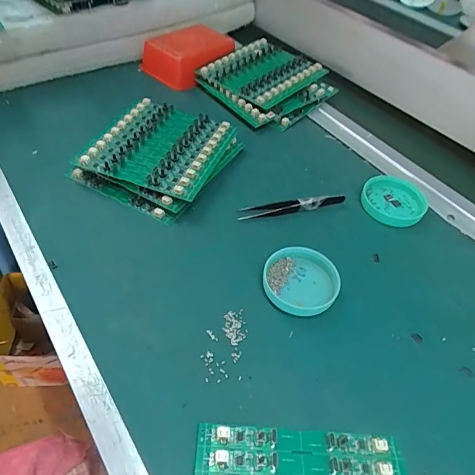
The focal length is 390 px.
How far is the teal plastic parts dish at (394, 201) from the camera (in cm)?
43.1
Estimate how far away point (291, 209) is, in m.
0.40
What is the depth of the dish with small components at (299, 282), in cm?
34.3
